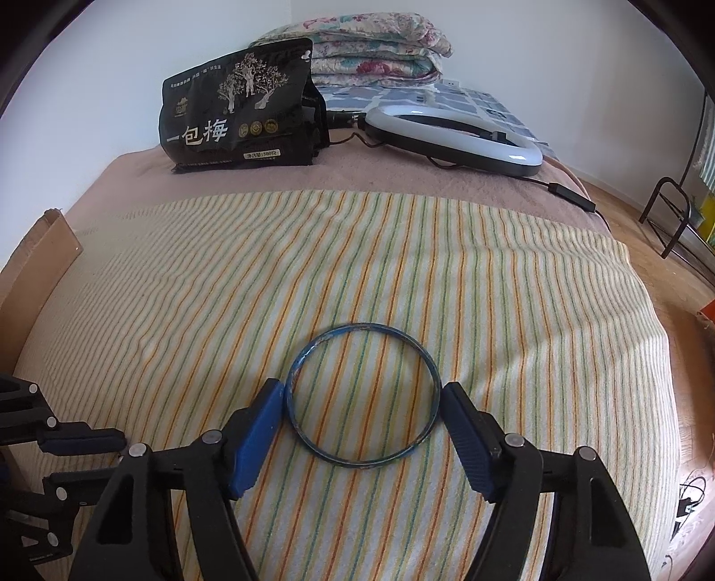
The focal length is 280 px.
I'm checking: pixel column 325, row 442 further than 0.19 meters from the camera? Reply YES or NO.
NO
